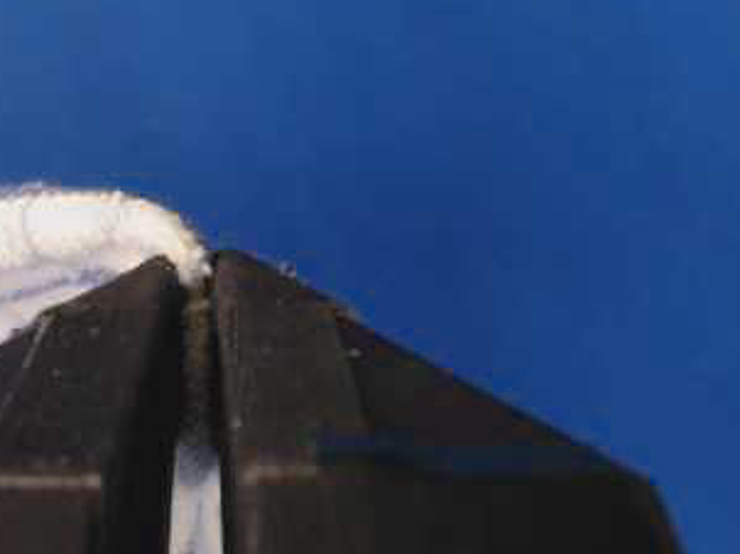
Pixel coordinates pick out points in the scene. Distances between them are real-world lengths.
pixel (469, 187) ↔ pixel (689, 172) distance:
51 mm
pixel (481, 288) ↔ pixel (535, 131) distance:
42 mm
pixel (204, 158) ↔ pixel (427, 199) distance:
51 mm
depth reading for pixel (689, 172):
372 mm
